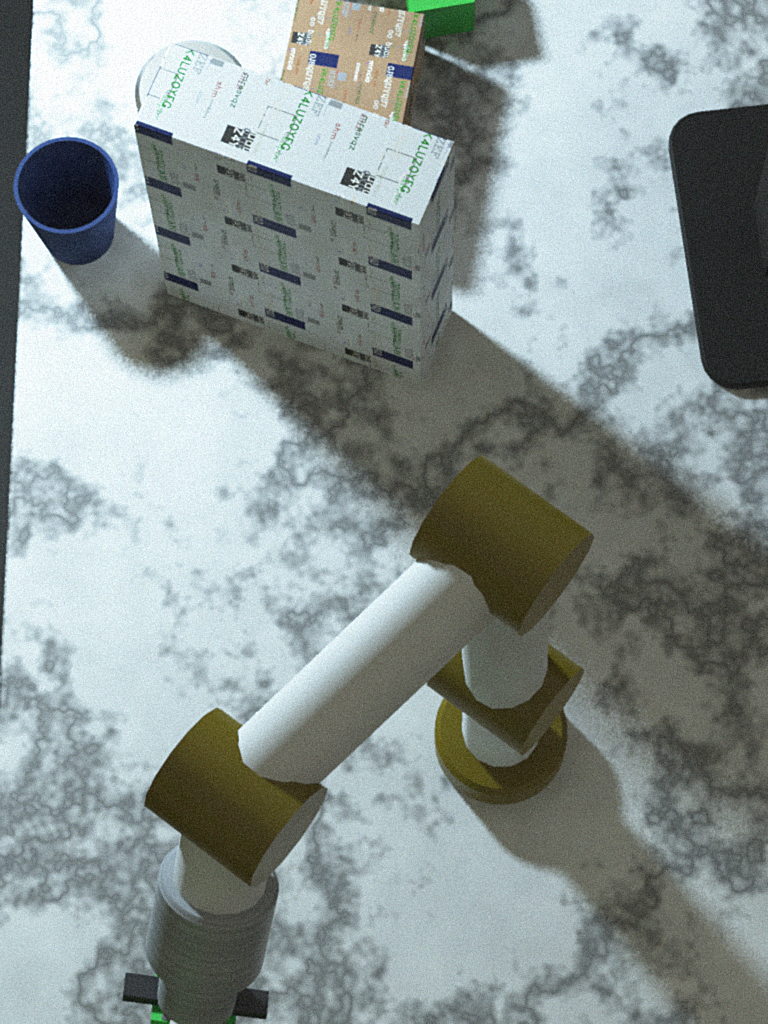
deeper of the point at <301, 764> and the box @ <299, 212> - the box @ <299, 212>
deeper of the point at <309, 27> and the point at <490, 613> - the point at <309, 27>
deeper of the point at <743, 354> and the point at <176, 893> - the point at <743, 354>
